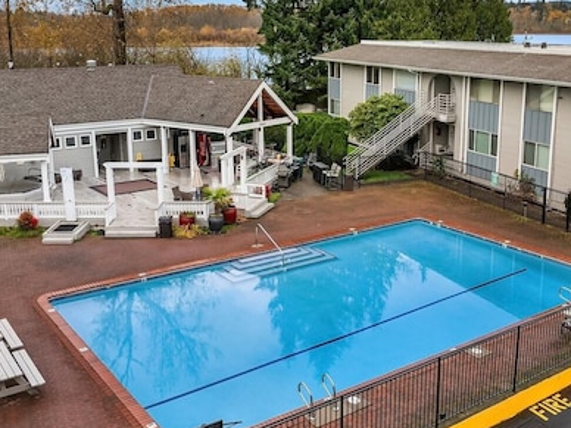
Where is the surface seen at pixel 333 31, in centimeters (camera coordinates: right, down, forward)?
(343, -1308, 4520)

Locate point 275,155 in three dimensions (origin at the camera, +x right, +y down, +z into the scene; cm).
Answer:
(-45, -281, 3035)

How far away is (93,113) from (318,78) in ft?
67.2

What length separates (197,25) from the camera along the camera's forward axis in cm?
5586

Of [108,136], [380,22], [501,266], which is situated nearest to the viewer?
[501,266]

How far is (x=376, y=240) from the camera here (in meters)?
23.2

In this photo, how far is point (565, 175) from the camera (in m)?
24.6

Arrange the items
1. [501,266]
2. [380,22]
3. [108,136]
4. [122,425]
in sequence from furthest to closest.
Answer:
[380,22] → [108,136] → [501,266] → [122,425]

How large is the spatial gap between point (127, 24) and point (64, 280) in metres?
29.7

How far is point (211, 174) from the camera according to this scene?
28790 millimetres

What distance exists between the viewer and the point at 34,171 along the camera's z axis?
92.7 ft

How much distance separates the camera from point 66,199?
22.8 meters

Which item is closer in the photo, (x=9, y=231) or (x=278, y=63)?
(x=9, y=231)

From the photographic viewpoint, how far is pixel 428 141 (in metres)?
32.2

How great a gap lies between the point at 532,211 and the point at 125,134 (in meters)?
18.2

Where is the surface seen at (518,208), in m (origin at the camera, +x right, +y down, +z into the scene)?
(9.38, -0.25, 25.67)

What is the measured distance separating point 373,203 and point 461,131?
6268 millimetres

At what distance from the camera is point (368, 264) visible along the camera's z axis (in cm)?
2104

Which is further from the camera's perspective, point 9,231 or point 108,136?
point 108,136

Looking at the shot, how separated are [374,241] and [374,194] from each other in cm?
584

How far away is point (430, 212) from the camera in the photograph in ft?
84.6

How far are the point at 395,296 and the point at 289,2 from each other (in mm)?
31719

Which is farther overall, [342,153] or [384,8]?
[384,8]
